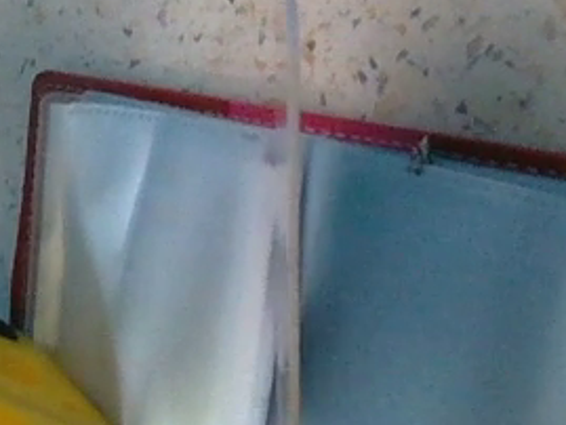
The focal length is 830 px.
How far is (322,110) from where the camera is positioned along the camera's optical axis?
0.147 metres

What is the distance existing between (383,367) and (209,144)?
0.173 ft

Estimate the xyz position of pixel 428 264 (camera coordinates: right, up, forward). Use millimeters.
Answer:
(23, -8, 129)

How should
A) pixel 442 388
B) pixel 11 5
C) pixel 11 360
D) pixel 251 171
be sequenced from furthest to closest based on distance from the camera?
pixel 11 5 > pixel 11 360 > pixel 251 171 > pixel 442 388

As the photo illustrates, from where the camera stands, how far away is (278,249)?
0.143m

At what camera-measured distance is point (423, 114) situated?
0.134 meters

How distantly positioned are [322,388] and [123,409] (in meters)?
0.048

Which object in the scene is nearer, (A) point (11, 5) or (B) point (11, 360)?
(B) point (11, 360)

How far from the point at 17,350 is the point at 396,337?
8.8 cm

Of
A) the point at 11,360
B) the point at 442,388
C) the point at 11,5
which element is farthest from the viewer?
the point at 11,5

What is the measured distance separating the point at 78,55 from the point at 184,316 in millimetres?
73

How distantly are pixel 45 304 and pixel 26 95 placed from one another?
5.4 cm

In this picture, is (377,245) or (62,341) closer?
(377,245)

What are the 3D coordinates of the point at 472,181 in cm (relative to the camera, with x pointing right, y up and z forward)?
(2.9, 0.5, 12.6)

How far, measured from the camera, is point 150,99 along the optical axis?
0.173 metres

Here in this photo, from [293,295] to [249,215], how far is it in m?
0.019

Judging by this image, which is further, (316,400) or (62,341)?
(62,341)

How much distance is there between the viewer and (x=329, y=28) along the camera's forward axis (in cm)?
14.6

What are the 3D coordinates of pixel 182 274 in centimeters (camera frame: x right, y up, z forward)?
(-1.9, -1.2, 15.6)

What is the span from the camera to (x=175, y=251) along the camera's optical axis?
15.8 centimetres

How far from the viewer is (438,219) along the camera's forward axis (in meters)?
0.128

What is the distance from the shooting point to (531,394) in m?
0.119

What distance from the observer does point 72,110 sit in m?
0.183
